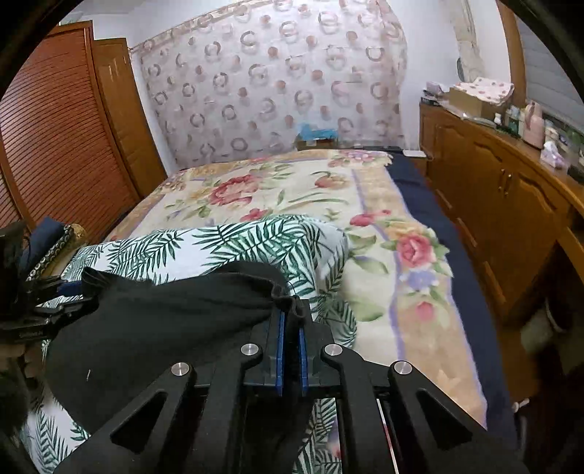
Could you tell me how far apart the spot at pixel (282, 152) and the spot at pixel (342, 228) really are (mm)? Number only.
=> 1394
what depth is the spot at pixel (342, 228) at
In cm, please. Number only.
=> 66.3
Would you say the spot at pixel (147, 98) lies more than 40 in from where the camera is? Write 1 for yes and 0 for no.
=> 1
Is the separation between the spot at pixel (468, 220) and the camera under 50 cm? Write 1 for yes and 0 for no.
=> 0
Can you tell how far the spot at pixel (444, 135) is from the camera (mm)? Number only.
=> 1126
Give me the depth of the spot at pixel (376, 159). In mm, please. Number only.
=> 999
